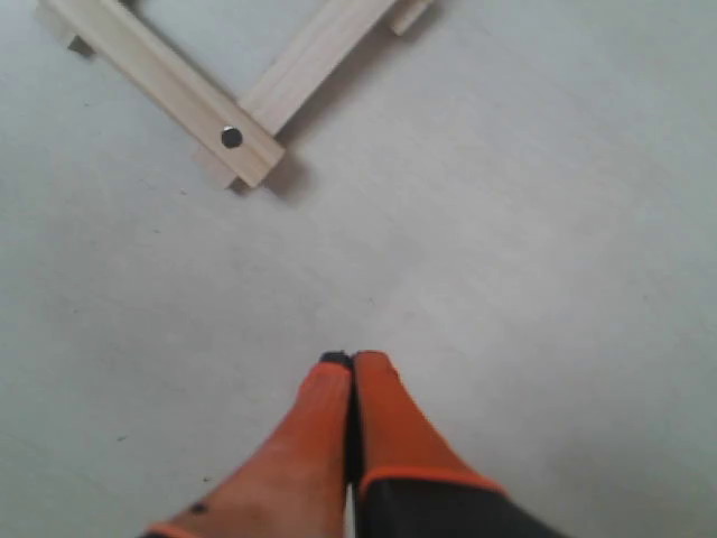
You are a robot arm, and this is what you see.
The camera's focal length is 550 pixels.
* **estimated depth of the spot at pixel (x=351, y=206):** 0.214 meters
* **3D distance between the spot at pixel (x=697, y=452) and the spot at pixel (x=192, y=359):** 0.208 meters
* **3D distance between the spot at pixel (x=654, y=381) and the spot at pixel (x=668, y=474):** 0.040 meters
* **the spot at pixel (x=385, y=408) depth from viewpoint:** 0.091 meters
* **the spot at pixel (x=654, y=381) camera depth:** 0.221 meters
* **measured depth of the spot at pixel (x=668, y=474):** 0.226 meters
